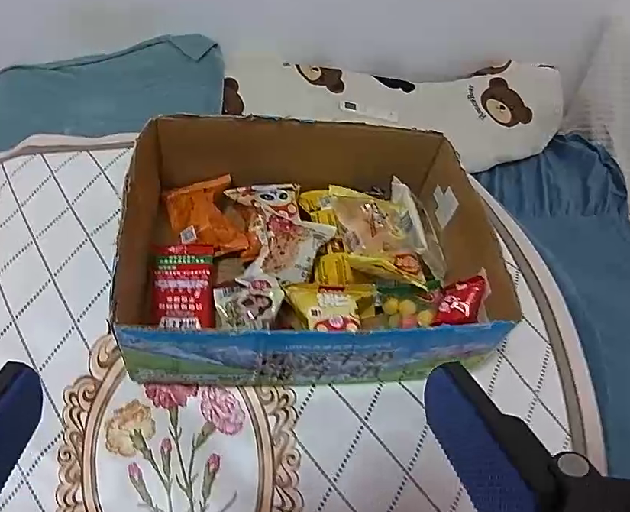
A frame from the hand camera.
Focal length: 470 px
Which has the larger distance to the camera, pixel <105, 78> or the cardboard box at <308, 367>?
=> pixel <105, 78>
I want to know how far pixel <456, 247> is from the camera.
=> 494 millimeters
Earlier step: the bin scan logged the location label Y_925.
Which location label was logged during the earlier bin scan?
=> Y_925
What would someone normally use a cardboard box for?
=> It is normally used for storing or carrying things.
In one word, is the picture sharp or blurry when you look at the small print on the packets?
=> Blurry
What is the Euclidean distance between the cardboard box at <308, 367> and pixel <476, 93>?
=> 1098 millimeters
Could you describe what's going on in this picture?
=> An open cardboard box filled with colourful snack packets sits on a white cloth with a diamond pattern and printed flowers. Behind it are blue-green fabric and a cream cushion-like item with bear faces. Dark gripper fingers poke in at the lower left and right edges.
